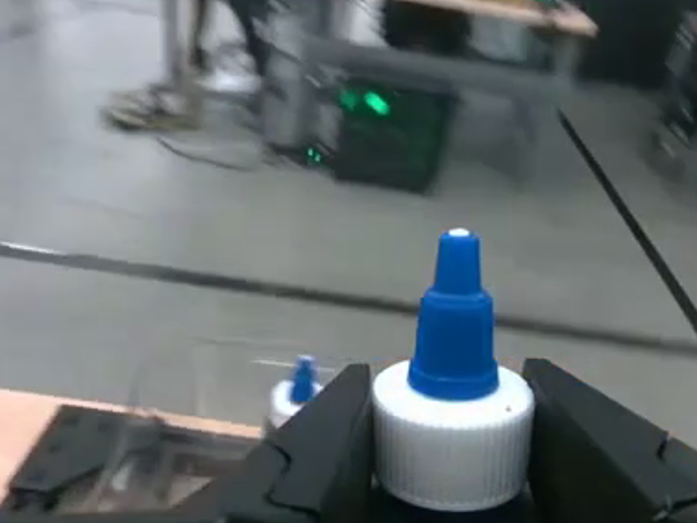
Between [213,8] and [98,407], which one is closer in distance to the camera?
[98,407]

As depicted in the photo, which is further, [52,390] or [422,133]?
[422,133]

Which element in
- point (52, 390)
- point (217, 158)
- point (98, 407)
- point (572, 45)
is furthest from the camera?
point (217, 158)

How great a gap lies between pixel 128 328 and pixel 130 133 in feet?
4.736

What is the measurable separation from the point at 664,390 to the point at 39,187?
92.63 inches

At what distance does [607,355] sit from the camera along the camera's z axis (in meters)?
1.939

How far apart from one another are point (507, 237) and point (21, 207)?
6.189ft

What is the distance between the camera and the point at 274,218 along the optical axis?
242.0 centimetres

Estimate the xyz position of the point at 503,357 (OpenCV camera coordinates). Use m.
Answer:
(0.495, 0.306, 1.861)

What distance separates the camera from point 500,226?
2.629m

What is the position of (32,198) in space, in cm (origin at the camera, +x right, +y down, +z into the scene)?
(-115.8, -22.9, 230.4)

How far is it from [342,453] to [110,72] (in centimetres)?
387.8

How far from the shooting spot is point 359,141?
268.7cm

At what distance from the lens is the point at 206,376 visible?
1635 millimetres

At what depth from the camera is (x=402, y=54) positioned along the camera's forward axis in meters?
2.622

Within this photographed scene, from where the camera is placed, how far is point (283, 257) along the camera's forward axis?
219.1 cm

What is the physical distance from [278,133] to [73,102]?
102.4 cm

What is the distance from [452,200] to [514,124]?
80.6 centimetres

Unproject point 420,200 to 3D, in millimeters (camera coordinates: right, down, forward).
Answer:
(335, -278, 2745)

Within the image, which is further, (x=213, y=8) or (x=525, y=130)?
(x=213, y=8)

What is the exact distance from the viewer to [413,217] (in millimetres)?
2597

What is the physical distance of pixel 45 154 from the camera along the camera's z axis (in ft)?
8.597

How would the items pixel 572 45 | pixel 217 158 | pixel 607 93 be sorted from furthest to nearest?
pixel 607 93 → pixel 217 158 → pixel 572 45
